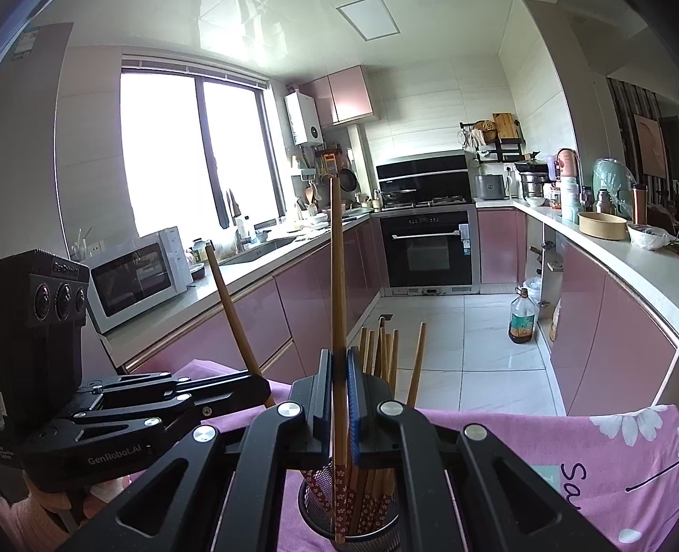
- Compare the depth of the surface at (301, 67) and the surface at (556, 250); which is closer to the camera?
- The surface at (556, 250) is closest.
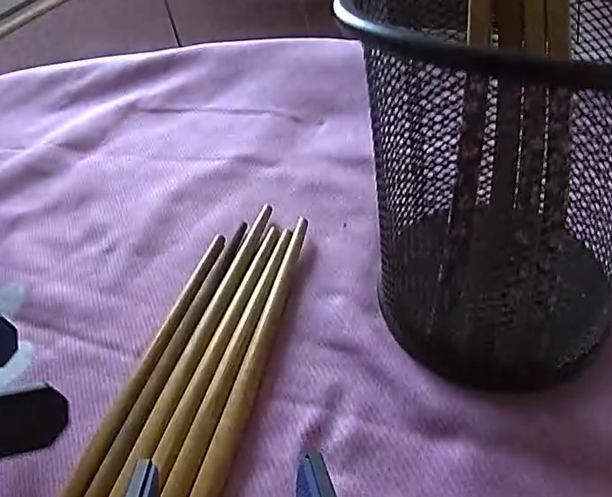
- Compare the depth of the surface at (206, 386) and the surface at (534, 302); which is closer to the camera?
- The surface at (534, 302) is closest.
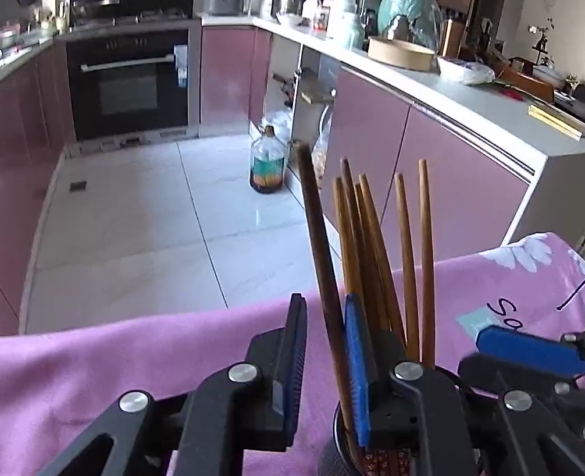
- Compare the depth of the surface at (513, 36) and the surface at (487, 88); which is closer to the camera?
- The surface at (487, 88) is closest.
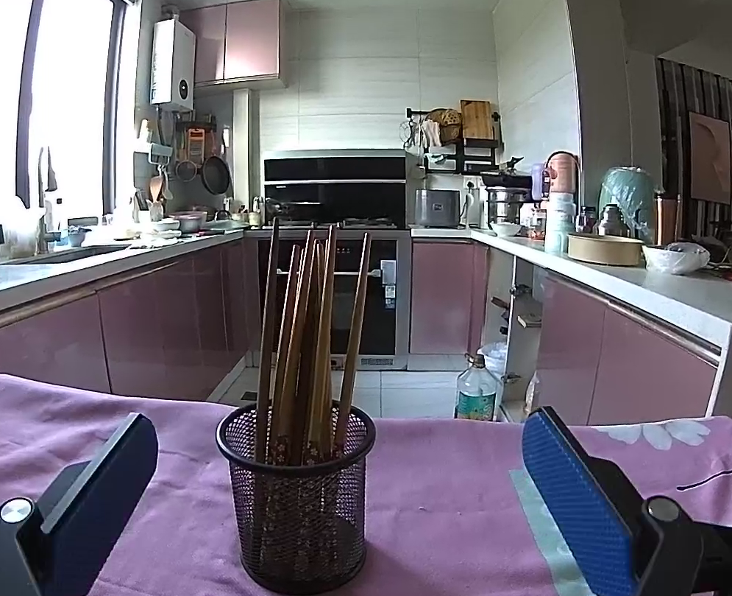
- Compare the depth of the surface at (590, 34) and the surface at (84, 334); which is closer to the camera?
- The surface at (84, 334) is closest.
